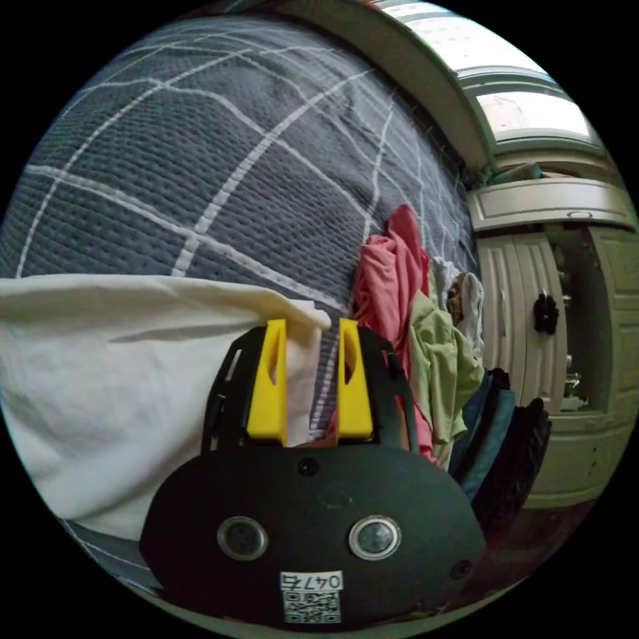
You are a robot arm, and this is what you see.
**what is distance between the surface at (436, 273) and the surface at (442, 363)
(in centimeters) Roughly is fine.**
33 centimeters

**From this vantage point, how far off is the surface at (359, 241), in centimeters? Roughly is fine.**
25 centimeters

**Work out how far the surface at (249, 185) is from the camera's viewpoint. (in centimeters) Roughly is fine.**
15 centimeters

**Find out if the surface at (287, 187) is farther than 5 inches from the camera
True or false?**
True

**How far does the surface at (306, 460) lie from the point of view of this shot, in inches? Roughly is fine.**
2 inches

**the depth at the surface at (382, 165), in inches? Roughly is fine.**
12 inches

